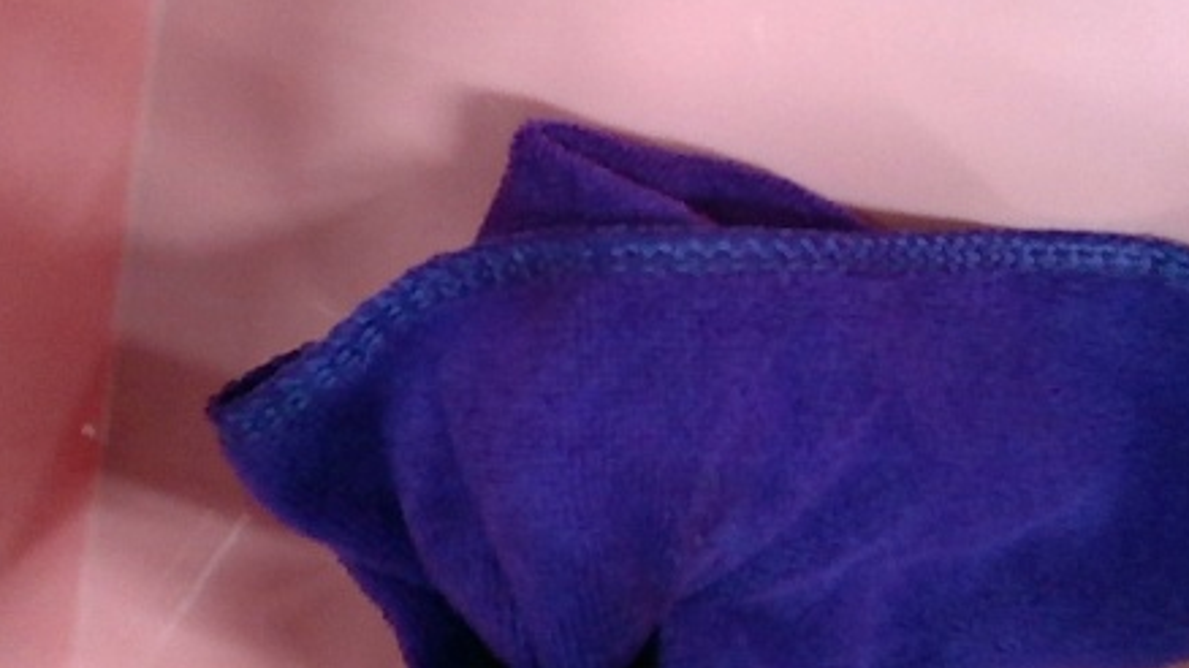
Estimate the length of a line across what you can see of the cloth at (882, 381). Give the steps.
Real size ≈ 13.5 cm
Edge pixels: (378, 604), (1187, 247)
Apparent size = √((1187 − 378)² + (604 − 247)²) = 884 px
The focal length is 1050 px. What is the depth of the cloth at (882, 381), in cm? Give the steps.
Depth = focal length × real size / apparent size = 1050 × 13.5 / 884 = 16.0 cm
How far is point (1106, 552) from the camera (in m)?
0.18
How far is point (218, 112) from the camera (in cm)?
15.8
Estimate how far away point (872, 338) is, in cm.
16.1
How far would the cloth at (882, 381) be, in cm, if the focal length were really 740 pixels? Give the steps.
Depth = focal length × real size / apparent size = 740 × 13.5 / 884 = 11.3 cm
